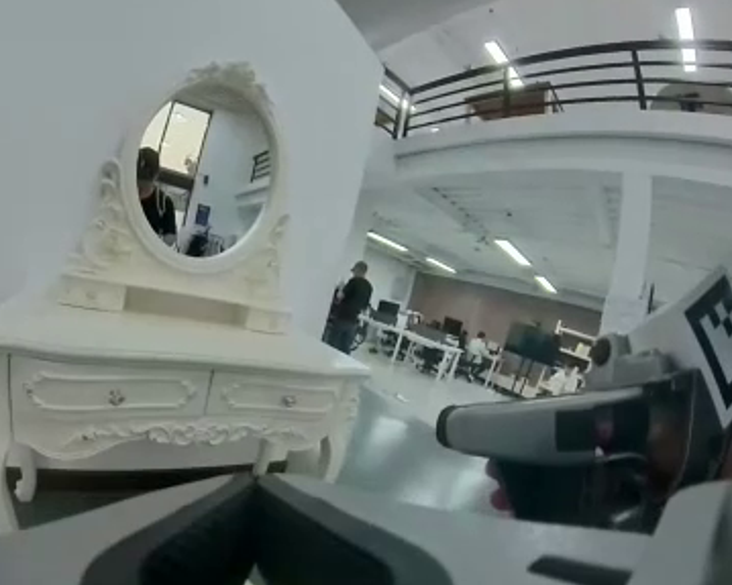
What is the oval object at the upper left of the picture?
A mirror
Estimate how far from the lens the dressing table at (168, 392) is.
50.3 centimeters
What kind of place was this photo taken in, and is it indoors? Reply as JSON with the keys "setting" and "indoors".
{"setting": "open-plan office", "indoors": true}
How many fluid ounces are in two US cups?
16 fluid ounces
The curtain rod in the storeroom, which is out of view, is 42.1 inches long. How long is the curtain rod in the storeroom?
The curtain rod in the storeroom is 42.1 inches long.
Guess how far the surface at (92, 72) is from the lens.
56.0 centimeters
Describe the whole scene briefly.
An ornate white piece of furniture with drawers stands against a pale wall on the left, while dark gripper parts fill the foreground. Behind it is a bright room with desks, monitors and a person standing in dark clothes. A balcony with a dark railing runs overhead.
